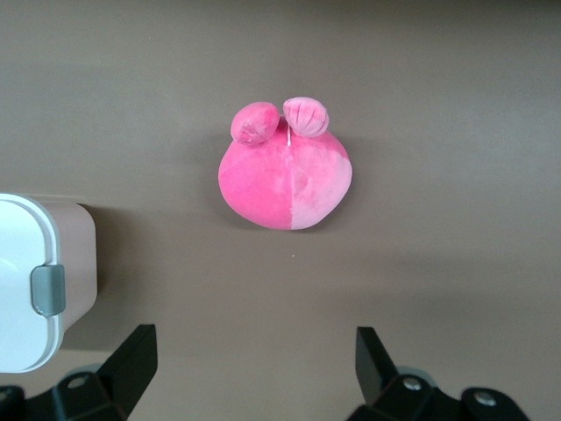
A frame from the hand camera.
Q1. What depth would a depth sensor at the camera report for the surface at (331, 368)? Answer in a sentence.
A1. In this image, the depth of the surface at (331, 368) is roughly 59.8cm.

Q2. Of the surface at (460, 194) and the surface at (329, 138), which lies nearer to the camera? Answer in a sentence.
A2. Between the surface at (460, 194) and the surface at (329, 138), the one that comes first in depth is the surface at (329, 138).

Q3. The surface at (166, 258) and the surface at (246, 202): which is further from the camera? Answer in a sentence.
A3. As for the surface at (166, 258) and the surface at (246, 202), the farther away is the surface at (166, 258).

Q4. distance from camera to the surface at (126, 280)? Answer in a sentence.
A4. The range from the camera to the surface at (126, 280) is 58.6cm.

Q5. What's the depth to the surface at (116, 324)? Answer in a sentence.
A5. The surface at (116, 324) has a depth from the camera of 59.6cm.

